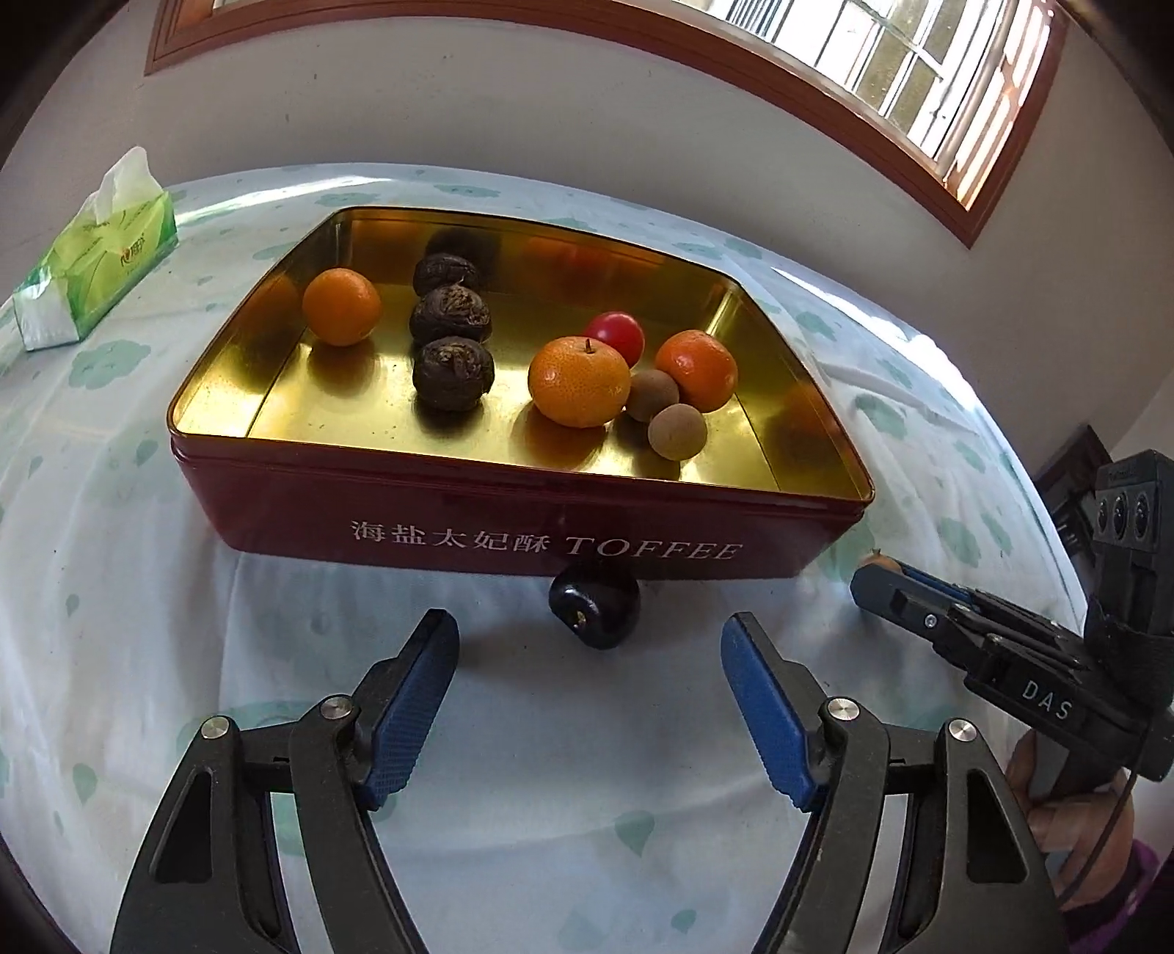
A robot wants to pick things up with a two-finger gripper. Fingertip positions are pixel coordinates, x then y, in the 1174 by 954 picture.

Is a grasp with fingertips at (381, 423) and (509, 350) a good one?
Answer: Yes

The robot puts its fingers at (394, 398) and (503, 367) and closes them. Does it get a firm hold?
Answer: Yes

